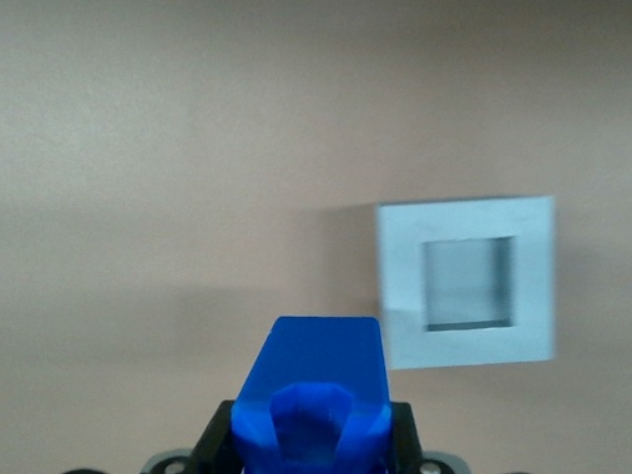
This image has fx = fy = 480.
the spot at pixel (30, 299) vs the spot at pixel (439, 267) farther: spot at pixel (30, 299)
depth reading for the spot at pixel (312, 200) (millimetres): 332
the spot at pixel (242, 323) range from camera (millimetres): 344
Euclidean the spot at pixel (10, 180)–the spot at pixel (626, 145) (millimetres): 423
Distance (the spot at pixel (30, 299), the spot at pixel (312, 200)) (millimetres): 212
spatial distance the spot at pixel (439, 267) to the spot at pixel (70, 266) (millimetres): 254
